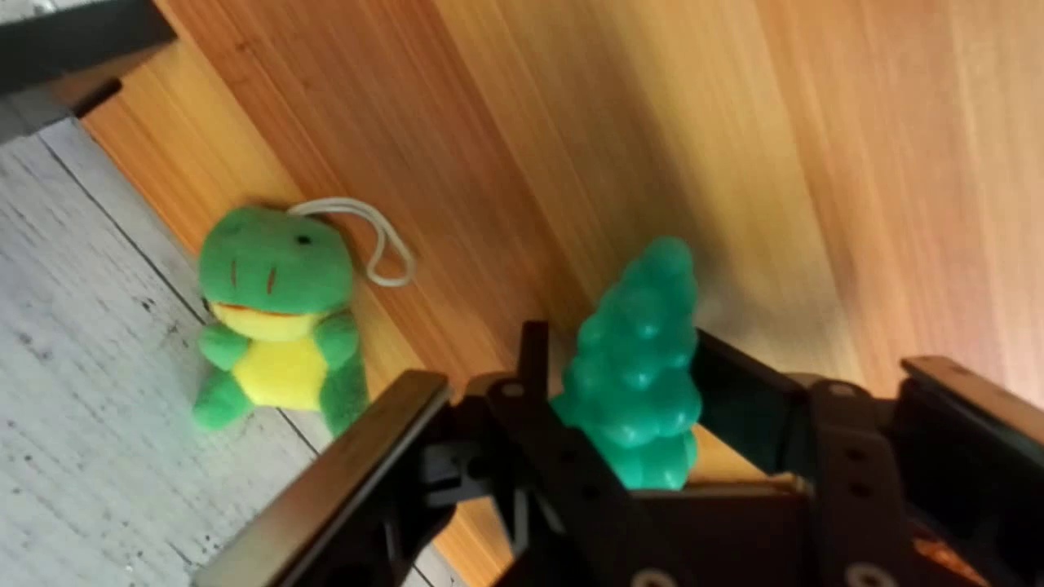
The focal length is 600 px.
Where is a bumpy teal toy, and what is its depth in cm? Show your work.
Location: (643, 391)
Edge pixels: (569, 363), (692, 363)
Apparent span = 692 - 569 = 123 px
Actual span ≈ 2.8 cm
Distance = focal length * actual span / apparent span = 600 * 2.8 / 123 = 13.7 cm
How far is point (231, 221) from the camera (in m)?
0.156
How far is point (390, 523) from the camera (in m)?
0.094
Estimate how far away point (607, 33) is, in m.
0.127
